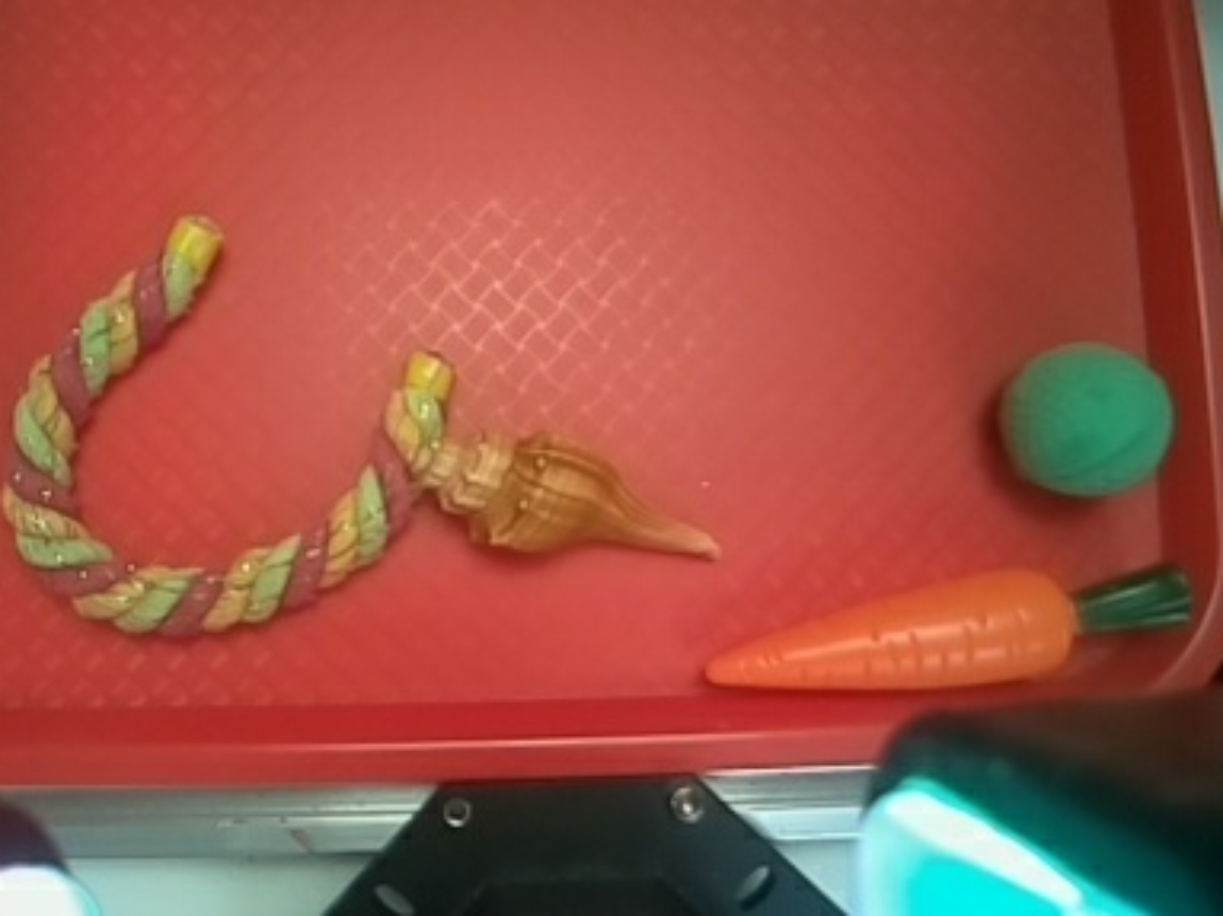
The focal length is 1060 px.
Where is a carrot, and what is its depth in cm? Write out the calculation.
Location: (924, 636)
Endpoints: (711, 662), (1190, 602)
Size in pixels = sqrt((1190 - 711)**2 + (662 - 602)**2) = 483 px
Actual size ~ 13.3 cm
Distance from the camera = focal length * actual size / size in pixels = 1060 * 13.3 / 483 = 29.2 cm
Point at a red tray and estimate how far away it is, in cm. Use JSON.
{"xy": [480, 36], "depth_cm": 31.7}
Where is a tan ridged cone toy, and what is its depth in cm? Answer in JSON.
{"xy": [557, 505], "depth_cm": 28.6}
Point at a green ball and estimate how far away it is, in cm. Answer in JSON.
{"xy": [1084, 422], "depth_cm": 28.1}
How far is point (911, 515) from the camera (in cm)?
30.1
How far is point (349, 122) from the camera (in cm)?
31.5
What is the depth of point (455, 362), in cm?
30.8
